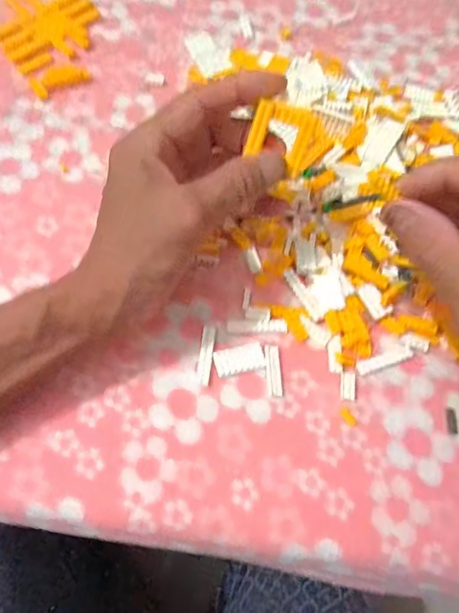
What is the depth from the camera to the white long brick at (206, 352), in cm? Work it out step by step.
Edge pixels: (210, 325), (201, 386)
Real size across the view ≈ 3.9 cm
Size in the image = sqrt((210 - 201)^2 + (386 - 325)^2) = 62 px
Focal length ≈ 470 px
Distance = focal length * real size / size in the image = 470 * 3.9 / 62 = 29.6 cm
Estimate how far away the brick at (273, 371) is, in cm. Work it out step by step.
Edge pixels: (270, 345), (275, 397)
Real size across the view ≈ 3.3 cm
Size in the image = sqrt((275 - 270)^2 + (397 - 345)^2) = 52 px
Distance = focal length * real size / size in the image = 470 * 3.3 / 52 = 29.8 cm
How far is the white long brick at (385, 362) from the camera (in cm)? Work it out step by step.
Edge pixels: (357, 372), (412, 349)
Real size across the view ≈ 3.9 cm
Size in the image = sqrt((412 - 357)^2 + (372 - 349)^2) = 60 px
Distance = focal length * real size / size in the image = 470 * 3.9 / 60 = 30.6 cm
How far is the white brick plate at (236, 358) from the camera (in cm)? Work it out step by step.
Edge pixels: (214, 365), (264, 354)
Real size across the view ≈ 3.3 cm
Size in the image = sqrt((264 - 214)^2 + (365 - 354)^2) = 51 px
Distance = focal length * real size / size in the image = 470 * 3.3 / 51 = 30.4 cm
